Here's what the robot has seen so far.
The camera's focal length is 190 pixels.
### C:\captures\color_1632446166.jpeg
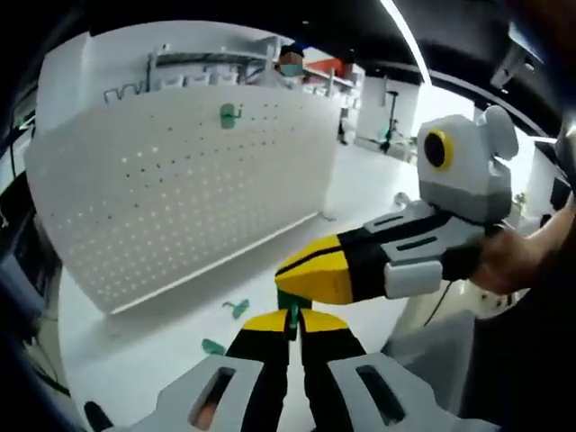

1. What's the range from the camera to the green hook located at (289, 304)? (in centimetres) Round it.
I'd say 13 cm.
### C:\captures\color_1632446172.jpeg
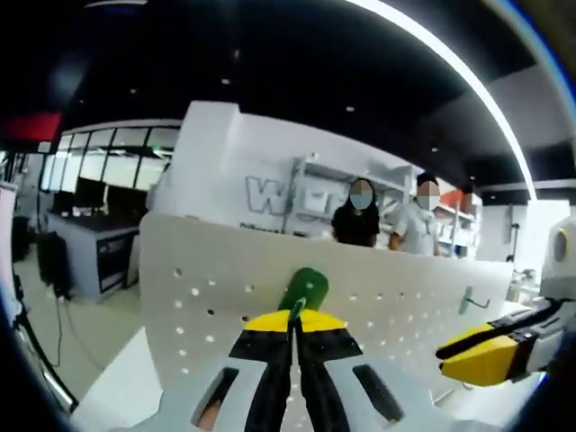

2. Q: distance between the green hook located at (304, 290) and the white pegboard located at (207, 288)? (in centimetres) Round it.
About 7 cm, straight-line.
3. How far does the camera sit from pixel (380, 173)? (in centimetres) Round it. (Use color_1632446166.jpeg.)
The depth is 113 cm.
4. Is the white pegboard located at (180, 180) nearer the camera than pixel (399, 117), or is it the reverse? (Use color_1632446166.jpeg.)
That would be the white pegboard located at (180, 180).
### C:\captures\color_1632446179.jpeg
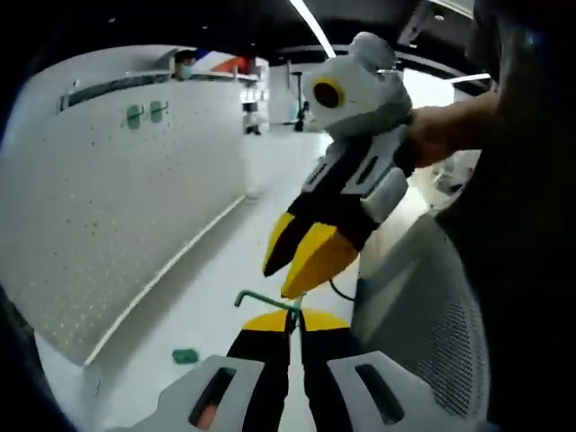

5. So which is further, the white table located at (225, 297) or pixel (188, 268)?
Probably pixel (188, 268).
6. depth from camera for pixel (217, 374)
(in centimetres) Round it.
Roughly 5 cm.
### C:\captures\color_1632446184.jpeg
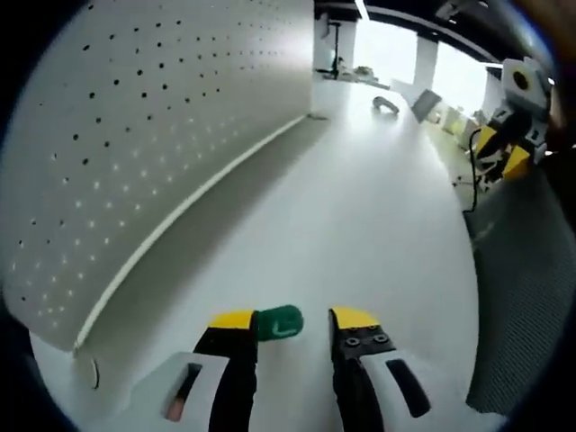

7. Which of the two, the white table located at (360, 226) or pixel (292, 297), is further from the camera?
The white table located at (360, 226), it's more distant.
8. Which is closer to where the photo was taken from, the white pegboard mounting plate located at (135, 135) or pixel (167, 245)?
The white pegboard mounting plate located at (135, 135) is nearer the lens.
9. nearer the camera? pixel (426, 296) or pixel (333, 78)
Pixel (426, 296) is nearer the lens.
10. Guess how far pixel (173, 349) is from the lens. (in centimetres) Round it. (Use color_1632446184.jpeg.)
11 cm from the camera.
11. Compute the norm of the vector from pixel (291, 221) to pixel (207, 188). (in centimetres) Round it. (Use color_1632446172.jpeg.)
Around 111 cm, point to point.
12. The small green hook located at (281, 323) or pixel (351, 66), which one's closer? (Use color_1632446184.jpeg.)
Closer: the small green hook located at (281, 323)
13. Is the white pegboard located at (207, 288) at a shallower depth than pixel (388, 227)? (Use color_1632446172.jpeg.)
Yes.
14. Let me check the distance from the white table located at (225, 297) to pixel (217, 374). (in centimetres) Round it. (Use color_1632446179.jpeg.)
I get 29 cm.
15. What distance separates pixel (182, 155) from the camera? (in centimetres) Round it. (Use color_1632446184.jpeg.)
19 cm, roughly.
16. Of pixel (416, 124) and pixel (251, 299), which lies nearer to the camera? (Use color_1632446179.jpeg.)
I'd say pixel (416, 124).
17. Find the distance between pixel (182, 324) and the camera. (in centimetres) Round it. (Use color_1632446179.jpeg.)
Approximately 25 cm.
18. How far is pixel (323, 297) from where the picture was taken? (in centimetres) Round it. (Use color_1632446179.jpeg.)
It's roughly 31 cm from the lens.
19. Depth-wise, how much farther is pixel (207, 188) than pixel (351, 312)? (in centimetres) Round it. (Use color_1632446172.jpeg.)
Looks like 206 cm.
